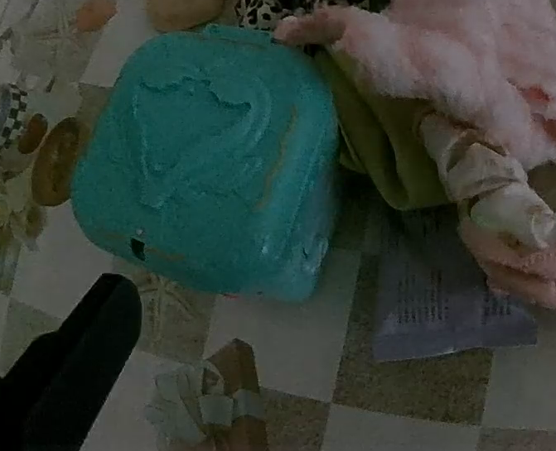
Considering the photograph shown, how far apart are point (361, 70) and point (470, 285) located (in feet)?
0.313

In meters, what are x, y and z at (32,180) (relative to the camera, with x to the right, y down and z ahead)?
(-0.147, -0.021, 0.278)

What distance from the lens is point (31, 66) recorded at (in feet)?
0.973

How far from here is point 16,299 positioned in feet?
0.869

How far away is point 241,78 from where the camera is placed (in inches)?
6.08

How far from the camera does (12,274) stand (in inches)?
10.59

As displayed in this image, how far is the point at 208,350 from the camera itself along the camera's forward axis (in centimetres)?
22.9

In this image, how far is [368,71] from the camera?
12.9 centimetres

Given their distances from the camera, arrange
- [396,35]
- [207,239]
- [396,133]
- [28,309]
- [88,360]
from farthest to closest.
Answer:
[28,309], [396,133], [207,239], [396,35], [88,360]

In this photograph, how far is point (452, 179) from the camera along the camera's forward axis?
153 millimetres

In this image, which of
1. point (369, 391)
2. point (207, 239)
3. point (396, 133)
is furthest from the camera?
point (369, 391)

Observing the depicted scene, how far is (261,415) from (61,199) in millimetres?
158

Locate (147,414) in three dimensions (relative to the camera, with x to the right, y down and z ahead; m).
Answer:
(-0.065, 0.092, 0.230)

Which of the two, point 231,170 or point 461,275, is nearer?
point 231,170

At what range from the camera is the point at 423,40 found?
125 mm

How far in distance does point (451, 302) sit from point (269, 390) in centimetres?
8.8

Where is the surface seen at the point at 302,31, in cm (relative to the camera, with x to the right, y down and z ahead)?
(0.7, -6.1, 15.1)

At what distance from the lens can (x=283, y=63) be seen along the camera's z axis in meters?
0.154

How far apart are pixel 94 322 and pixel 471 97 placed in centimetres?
10.9

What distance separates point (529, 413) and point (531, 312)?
1.70 inches

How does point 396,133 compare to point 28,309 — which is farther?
point 28,309
